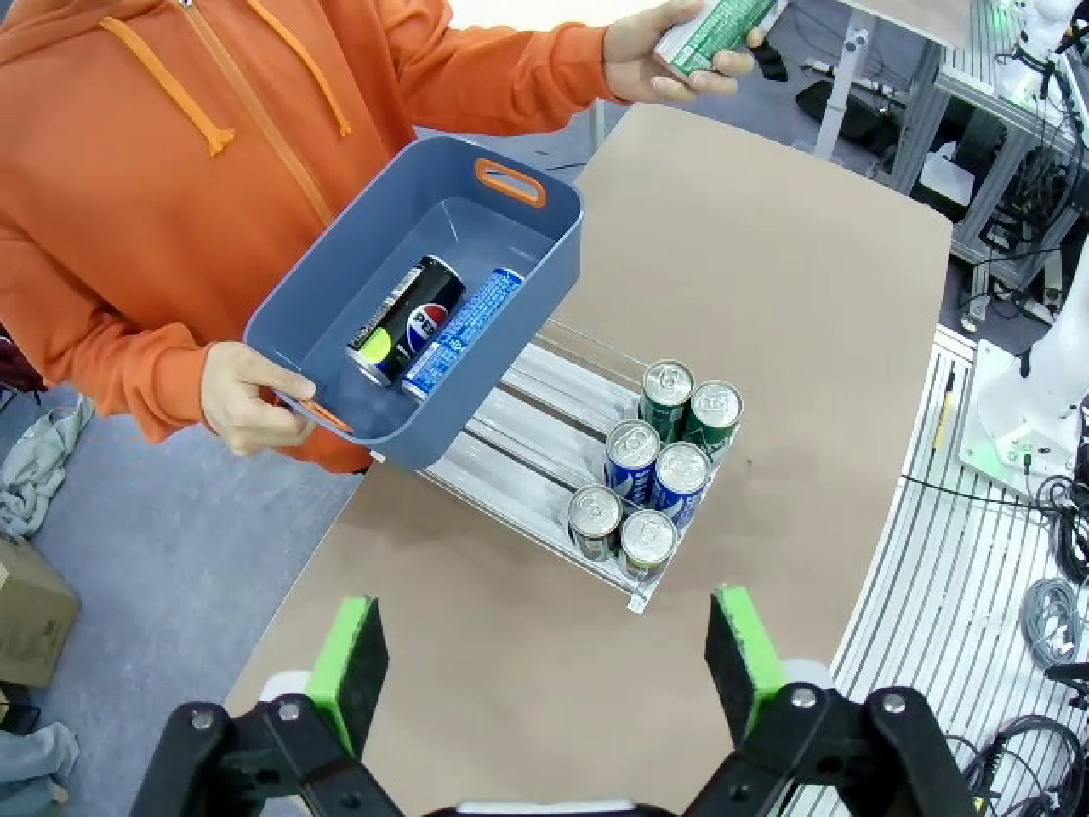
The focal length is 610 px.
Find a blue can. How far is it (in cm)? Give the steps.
Location: (683, 468)
Edge pixels: (655, 474), (701, 492)
Size in the image = sqrt((701 - 655)^2 + (492 - 474)^2) = 49 px
True size: about 4.7 cm
Depth = focal length * true size / size in the image = 610 * 4.7 / 49 = 58.5 cm
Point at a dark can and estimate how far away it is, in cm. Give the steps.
Location: (421, 302)
Edge pixels: (363, 372), (452, 267)
Size in the image = sqrt((452 - 363)^2 + (372 - 267)^2) = 138 px
True size: about 12.1 cm
Depth = focal length * true size / size in the image = 610 * 12.1 / 138 = 53.5 cm
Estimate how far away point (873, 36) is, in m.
2.502
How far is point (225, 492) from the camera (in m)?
1.729
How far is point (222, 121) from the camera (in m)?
0.457
